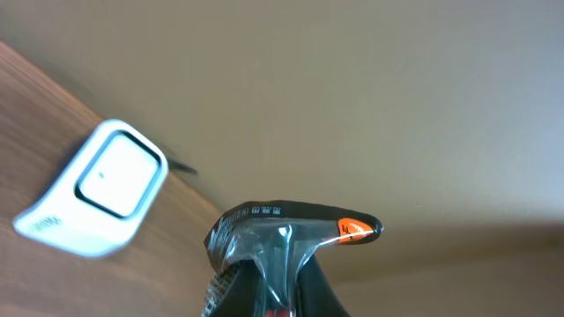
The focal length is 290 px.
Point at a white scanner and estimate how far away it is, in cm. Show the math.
Location: (85, 217)
Opposite edges: (64, 168), (135, 231)
Span in pixels = √((135 − 64)² + (231 − 168)²) = 95 px
Actual span ≈ 9.3 cm
Depth = focal length × actual span / span in pixels = 290 × 9.3 / 95 = 28.4 cm
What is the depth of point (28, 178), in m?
0.29
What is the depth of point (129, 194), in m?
0.30
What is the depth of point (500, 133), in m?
0.44
